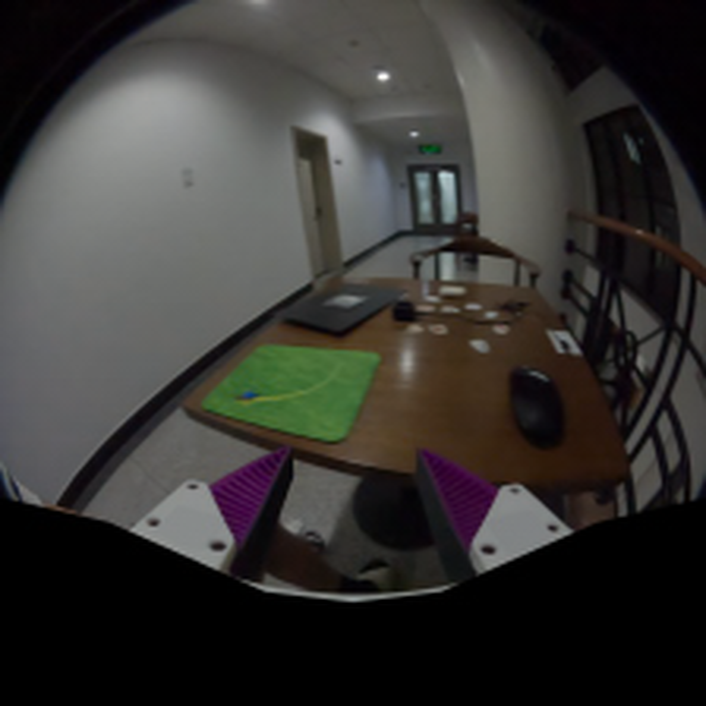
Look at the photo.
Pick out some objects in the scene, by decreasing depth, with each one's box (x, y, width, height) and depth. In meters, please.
- wooden chair: [410, 236, 132, 51]; 1.316 m
- black laptop: [284, 284, 119, 50]; 0.661 m
- small black box: [394, 299, 22, 22]; 0.594 m
- green mouse pad: [202, 347, 179, 94]; 0.408 m
- black computer mouse: [511, 369, 53, 79]; 0.272 m
- small white piece: [470, 485, 100, 89]; 0.065 m
- small white piece: [132, 479, 104, 95]; 0.065 m

